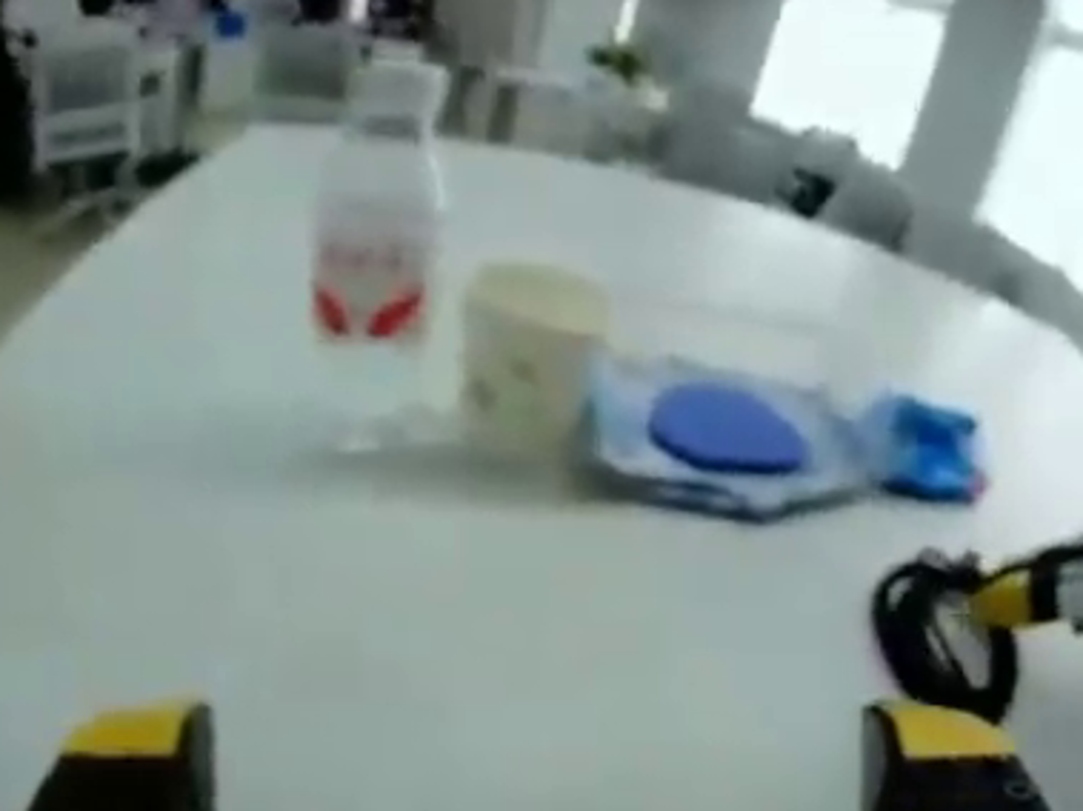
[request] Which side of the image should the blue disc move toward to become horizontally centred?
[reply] Left.
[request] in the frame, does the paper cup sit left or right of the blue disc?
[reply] Left.
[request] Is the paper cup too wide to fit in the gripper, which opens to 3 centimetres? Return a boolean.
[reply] True
